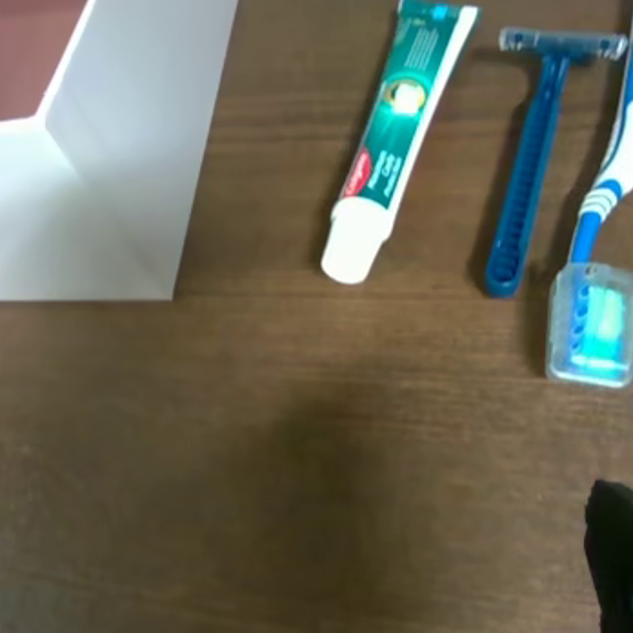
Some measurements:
Question: Which way should I jog the tool to line it up with the blue razor @ (566, 50), left or right?
Answer: right

Question: Which way should I jog the tool to line it up with the toothpaste tube @ (433, 26), left or right?
Answer: right

Question: how far ahead of the gripper tips is the toothpaste tube @ (433, 26) along its axis
In centimeters, please. Roughly is fine.
Answer: 20 cm

Question: From the fingertips, how far forward (along the gripper axis) is the blue razor @ (566, 50) in centimeters? Roughly is fine.
Answer: 17 cm

